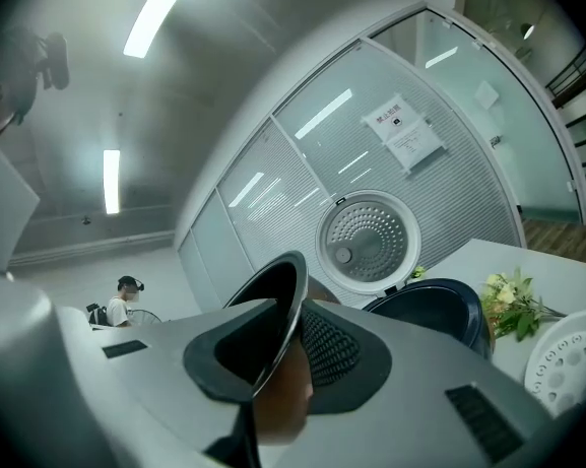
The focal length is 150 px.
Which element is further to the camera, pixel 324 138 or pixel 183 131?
pixel 183 131

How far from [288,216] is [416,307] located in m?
1.11

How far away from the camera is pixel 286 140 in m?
1.19

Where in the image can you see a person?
[124,306]

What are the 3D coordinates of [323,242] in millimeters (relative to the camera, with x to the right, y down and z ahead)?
(85, 23, 426)

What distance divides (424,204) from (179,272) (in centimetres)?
389.7

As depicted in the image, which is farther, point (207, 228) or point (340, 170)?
point (207, 228)

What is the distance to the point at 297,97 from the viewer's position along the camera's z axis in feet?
3.48

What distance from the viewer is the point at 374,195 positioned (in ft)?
1.17

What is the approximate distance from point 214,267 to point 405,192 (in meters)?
2.35

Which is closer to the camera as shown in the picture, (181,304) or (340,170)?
(340,170)

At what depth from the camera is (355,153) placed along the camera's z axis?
3.106 feet

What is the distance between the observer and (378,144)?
861mm

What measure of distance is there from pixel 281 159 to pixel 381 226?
113.1 centimetres

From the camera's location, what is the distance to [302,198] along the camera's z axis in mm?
1211

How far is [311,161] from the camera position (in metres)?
1.12

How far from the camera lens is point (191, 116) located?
169.3 cm

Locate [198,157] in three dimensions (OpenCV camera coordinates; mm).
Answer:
(-1406, -1121, 1911)
